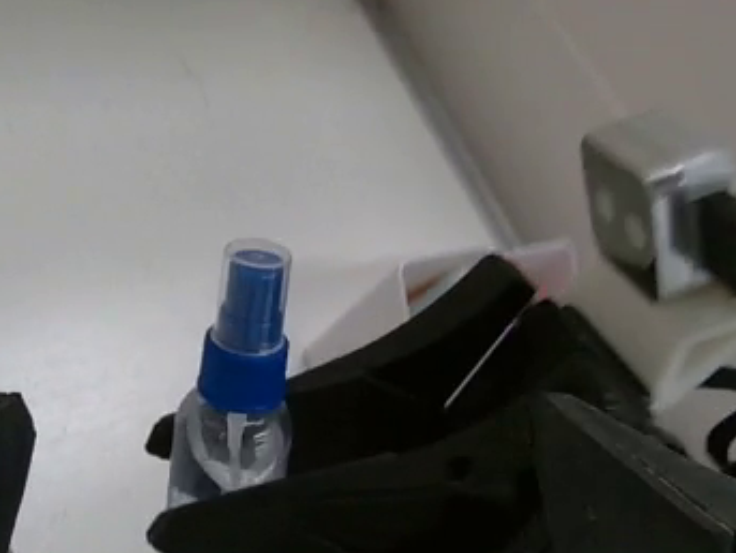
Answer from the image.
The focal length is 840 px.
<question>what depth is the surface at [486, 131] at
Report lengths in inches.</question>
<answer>36.8 inches</answer>
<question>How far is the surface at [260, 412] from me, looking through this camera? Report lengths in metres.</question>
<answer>0.223 metres</answer>
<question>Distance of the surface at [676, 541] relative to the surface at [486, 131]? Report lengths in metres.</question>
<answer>0.865 metres</answer>
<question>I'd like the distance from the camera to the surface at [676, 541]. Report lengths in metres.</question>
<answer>0.094 metres</answer>
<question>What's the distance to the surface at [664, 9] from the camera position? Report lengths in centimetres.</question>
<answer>78.5 centimetres</answer>
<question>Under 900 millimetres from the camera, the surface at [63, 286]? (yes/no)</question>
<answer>yes</answer>
